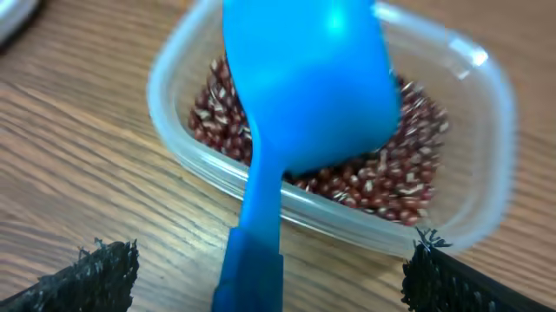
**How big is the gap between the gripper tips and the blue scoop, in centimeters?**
The blue scoop is 7.1cm away.

